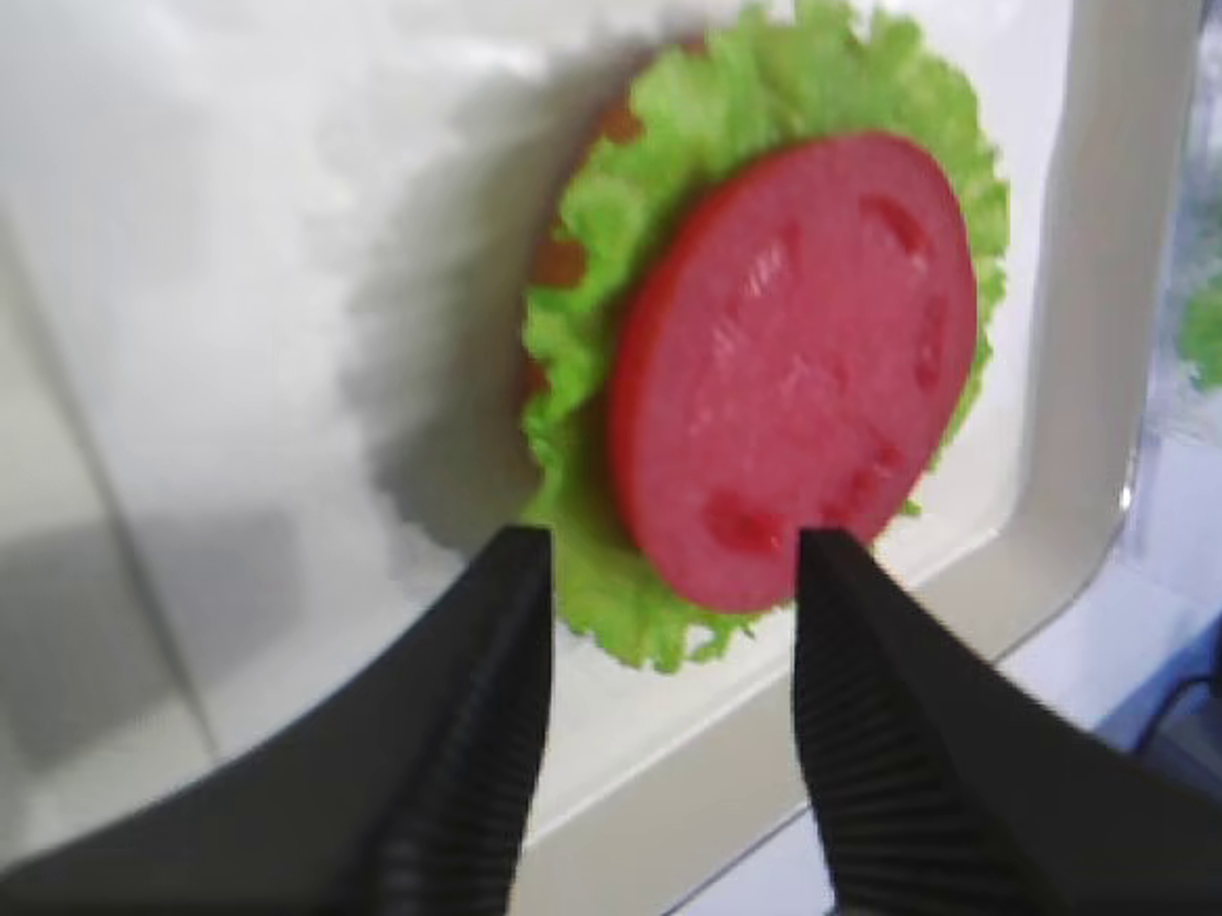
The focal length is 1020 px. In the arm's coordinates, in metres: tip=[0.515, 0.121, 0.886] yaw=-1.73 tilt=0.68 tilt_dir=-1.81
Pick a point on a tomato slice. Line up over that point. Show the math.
Tomato slice: at (799, 338)
Going straight down, the gripper lands at: (443, 423)
Offset right in the picture ≈ 0.048 m
Offset up in the picture ≈ 0.012 m
Picture right, in the arm's axes = (cos(yaw), sin(yaw)) = (cos(-1.73), sin(-1.73)) = (-0.159, -0.987)
Picture up, in the arm's axes = (-sin(yaw), cos(yaw)) = (0.987, -0.159)
Move = offset right · picture right + offset up · picture up = 0.048 · (-0.159, -0.987) + 0.012 · (0.987, -0.159) = (0.004, -0.049) m
New position = tip + move = (0.515, 0.121) + (0.004, -0.049) = (0.519, 0.072) m
Distance to move = √(0.004² + (-0.049)²) = 0.049 m
Lined up before moving (within 0.02 m)? 0.049 ≥ 0.02, so no
